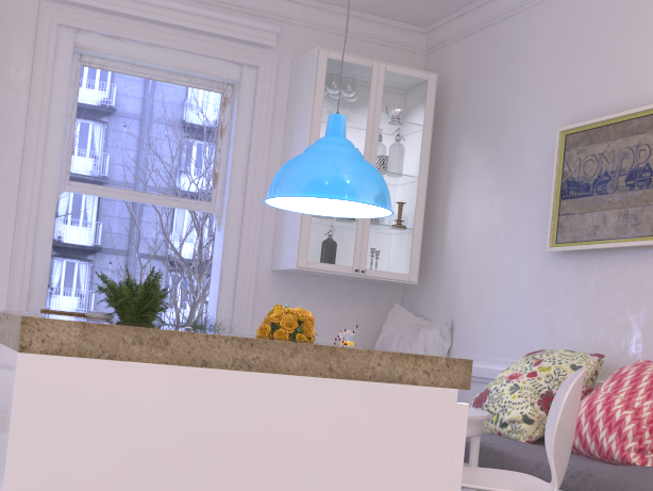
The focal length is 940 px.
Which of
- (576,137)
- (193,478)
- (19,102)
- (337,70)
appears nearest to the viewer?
(193,478)

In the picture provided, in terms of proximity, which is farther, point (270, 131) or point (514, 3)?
point (270, 131)

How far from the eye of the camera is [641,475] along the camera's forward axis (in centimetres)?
332

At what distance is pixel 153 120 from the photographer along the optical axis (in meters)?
5.74

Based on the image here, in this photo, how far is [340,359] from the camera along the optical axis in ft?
4.31

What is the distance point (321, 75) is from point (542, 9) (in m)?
1.28

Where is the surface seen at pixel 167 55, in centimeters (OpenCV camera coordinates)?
(-95, -113, 568)

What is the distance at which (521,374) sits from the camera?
4357 millimetres

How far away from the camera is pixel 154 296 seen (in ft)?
16.2

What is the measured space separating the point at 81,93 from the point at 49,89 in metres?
0.25

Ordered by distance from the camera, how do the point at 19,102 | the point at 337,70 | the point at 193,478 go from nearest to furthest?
the point at 193,478, the point at 19,102, the point at 337,70

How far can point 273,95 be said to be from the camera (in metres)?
5.90

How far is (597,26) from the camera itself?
482 cm

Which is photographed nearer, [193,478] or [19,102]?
[193,478]

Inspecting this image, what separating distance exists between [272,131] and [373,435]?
4.69 meters

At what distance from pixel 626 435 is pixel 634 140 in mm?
1460

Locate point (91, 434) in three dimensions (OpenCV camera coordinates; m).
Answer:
(-0.30, 0.24, 1.16)

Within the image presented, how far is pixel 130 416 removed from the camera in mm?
1184

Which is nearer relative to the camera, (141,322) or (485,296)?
(141,322)

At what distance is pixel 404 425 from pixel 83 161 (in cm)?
454

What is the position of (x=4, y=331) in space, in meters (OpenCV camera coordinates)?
(-0.45, 0.12, 1.30)

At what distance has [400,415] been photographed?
1348mm

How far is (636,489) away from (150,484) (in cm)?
233
